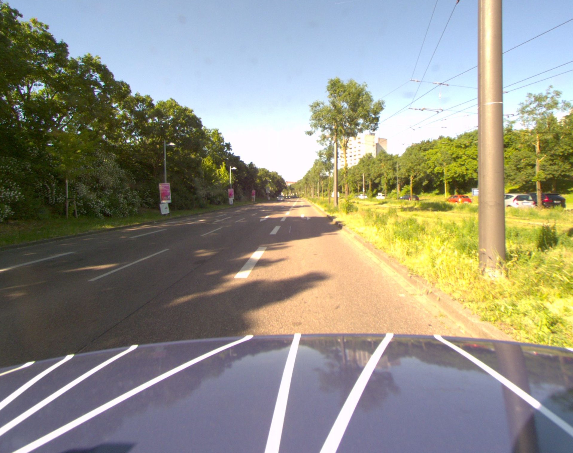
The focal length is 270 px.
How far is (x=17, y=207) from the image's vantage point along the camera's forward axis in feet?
47.3

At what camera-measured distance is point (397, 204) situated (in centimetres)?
2980

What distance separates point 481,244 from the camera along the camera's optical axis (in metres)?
3.95

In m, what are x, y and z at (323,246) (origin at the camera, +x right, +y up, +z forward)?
(1.19, -0.62, 8.84)

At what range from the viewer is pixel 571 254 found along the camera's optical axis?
6.35m

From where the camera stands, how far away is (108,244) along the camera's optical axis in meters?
11.1

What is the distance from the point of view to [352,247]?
855cm

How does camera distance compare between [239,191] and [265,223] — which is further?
[239,191]

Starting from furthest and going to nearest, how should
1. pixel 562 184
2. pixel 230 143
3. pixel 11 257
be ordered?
pixel 230 143
pixel 562 184
pixel 11 257

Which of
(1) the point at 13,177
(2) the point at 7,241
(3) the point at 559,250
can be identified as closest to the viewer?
(3) the point at 559,250

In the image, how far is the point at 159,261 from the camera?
7.75 metres

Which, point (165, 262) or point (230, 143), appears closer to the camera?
point (165, 262)

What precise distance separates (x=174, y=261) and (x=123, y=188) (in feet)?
64.9

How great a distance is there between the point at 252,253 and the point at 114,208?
53.9 feet

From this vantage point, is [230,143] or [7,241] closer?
[7,241]

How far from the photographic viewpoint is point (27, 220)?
14.5 meters

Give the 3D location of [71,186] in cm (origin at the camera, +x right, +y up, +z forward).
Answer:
(-1486, 287, 1934)

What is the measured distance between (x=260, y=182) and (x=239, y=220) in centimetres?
5181

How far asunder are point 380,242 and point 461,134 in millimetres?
61682

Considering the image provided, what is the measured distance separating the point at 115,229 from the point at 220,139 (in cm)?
3959

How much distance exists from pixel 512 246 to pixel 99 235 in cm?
1696

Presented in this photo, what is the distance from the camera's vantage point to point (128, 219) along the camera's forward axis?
1948cm

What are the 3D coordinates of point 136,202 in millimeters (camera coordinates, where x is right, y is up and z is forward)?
(-12283, 2034, 22937)
